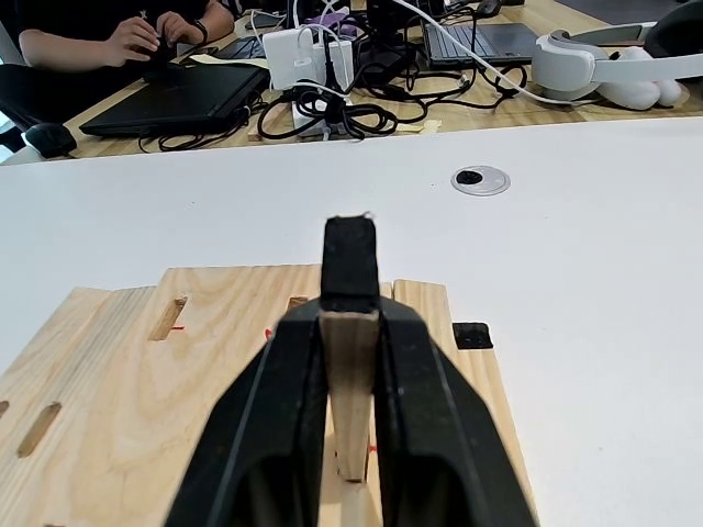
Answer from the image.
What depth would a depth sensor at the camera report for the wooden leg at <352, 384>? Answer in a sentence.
Measured from the camera, the wooden leg at <352, 384> is 86 mm away.
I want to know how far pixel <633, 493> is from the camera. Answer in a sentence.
The camera sees pixel <633, 493> at a depth of 152 mm.
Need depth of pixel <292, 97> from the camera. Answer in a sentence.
The distance from the camera to pixel <292, 97> is 512 mm.
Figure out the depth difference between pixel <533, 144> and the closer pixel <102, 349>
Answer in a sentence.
Seen from the camera, pixel <533, 144> lies further off than pixel <102, 349> by about 180 mm.
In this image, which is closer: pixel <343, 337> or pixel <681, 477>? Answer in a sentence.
Out of pixel <343, 337> and pixel <681, 477>, closest to the camera is pixel <343, 337>.
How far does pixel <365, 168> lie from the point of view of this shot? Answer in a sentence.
In this image, the depth of pixel <365, 168> is roughly 391 mm.
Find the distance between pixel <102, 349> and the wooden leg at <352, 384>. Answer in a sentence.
The straight-line distance between pixel <102, 349> and the wooden leg at <352, 384> is 200 mm.
